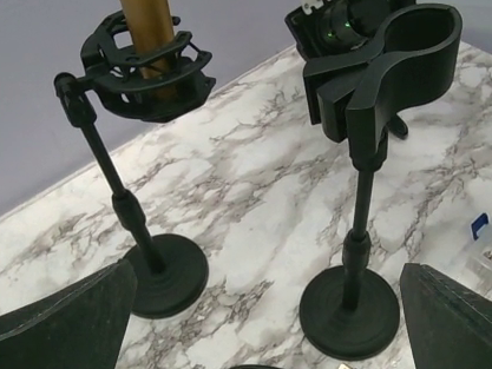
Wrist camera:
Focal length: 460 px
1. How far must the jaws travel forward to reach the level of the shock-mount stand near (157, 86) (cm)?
19.5 centimetres.
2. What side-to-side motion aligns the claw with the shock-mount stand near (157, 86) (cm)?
Left 8.6 centimetres.
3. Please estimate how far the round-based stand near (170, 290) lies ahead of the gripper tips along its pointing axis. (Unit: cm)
19.3 centimetres.
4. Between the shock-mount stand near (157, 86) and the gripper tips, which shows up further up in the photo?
The shock-mount stand near (157, 86).
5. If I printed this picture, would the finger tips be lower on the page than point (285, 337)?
No.
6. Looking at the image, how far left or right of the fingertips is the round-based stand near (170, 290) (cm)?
Left 12.9 centimetres.
